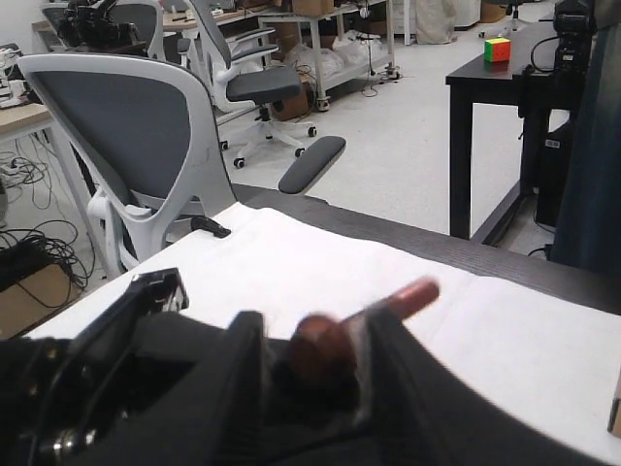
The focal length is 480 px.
Next: the point at (x=296, y=288) or the point at (x=107, y=197), which is closer to the camera?
Comparing the point at (x=296, y=288) and the point at (x=107, y=197), the smaller distance from the camera belongs to the point at (x=296, y=288).
Next: the point at (x=198, y=154) or the point at (x=119, y=225), which is closer to the camera?
Comparing the point at (x=198, y=154) and the point at (x=119, y=225), the smaller distance from the camera belongs to the point at (x=198, y=154).
Next: the point at (x=301, y=397) or the point at (x=564, y=213), which is closer to the camera?
Comparing the point at (x=301, y=397) and the point at (x=564, y=213), the smaller distance from the camera belongs to the point at (x=301, y=397).
distance from camera to the point at (x=323, y=40)? No need to be exact.
From the viewpoint of this photo, the point at (x=323, y=40) is 3.7 m away.
